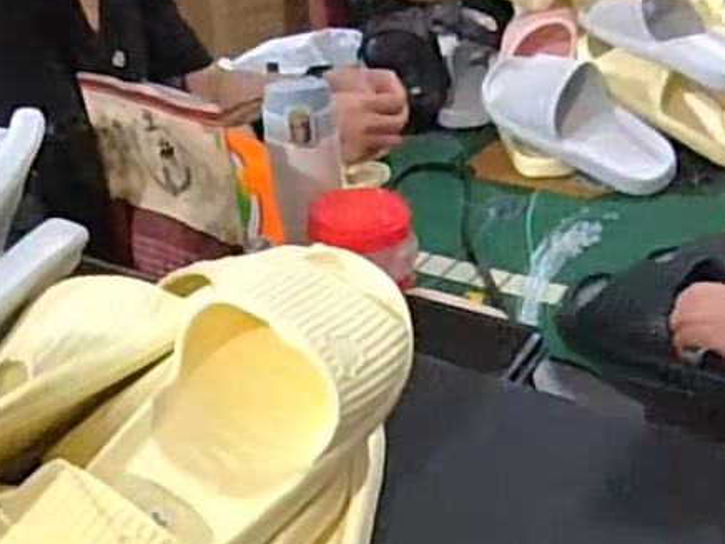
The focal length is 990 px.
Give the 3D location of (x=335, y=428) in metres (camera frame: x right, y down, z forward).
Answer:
(-0.013, 0.074, 0.469)

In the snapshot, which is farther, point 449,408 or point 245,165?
point 245,165

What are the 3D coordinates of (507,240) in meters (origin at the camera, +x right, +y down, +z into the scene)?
(0.157, -0.034, 1.058)

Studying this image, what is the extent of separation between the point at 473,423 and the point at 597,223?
0.54 meters

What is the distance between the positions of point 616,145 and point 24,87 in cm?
73.5

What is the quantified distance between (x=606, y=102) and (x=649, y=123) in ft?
0.20

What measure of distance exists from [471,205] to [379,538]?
704 millimetres

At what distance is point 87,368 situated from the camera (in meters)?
0.49

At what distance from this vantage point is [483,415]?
0.62 meters

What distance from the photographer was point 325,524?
49.5 centimetres

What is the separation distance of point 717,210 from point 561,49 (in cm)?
29.8

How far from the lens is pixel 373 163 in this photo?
50.05 inches

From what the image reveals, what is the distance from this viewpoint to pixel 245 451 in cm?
47.8

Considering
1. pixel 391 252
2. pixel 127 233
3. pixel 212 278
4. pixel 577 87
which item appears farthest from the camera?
pixel 577 87

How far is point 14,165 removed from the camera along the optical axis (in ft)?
1.85

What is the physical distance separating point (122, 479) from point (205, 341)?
0.266 ft

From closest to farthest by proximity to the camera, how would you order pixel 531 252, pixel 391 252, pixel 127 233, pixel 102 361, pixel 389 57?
1. pixel 102 361
2. pixel 391 252
3. pixel 127 233
4. pixel 531 252
5. pixel 389 57

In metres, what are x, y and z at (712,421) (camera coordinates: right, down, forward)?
(0.276, 0.118, 0.770)

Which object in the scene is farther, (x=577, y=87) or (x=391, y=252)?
(x=577, y=87)

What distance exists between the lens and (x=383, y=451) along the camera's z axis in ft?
1.85

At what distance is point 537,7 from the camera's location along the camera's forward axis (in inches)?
52.66

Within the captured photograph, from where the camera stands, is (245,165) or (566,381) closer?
(245,165)

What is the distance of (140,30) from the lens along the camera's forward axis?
135.6 centimetres
